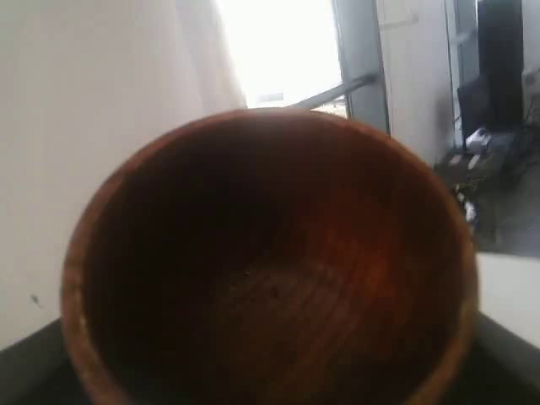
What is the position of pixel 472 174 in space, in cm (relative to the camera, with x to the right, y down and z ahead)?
(143.3, -6.8, 295.3)

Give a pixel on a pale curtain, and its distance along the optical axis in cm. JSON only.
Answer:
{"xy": [94, 101], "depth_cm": 47.5}

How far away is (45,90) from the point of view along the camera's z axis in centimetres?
43.6

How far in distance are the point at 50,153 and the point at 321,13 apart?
154.6 centimetres

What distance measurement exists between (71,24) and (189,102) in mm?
171

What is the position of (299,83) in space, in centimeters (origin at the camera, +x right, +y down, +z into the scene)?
(12.2, -40.5, 167.2)

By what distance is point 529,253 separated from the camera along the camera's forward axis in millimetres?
2303

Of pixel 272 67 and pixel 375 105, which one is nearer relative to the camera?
pixel 272 67

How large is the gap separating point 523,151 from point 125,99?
372.9cm

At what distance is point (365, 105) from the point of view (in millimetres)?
2116

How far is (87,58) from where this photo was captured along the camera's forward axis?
46.9cm

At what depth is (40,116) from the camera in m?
0.433

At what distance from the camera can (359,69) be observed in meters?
1.977

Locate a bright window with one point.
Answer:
[278, 46]

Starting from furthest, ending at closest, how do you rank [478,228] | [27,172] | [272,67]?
[478,228]
[272,67]
[27,172]

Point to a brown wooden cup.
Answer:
(270, 279)

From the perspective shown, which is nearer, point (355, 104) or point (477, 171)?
point (355, 104)

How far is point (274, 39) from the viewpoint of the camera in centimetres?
155.9

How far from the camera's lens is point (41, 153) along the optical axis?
434mm

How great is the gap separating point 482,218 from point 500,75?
1.312m
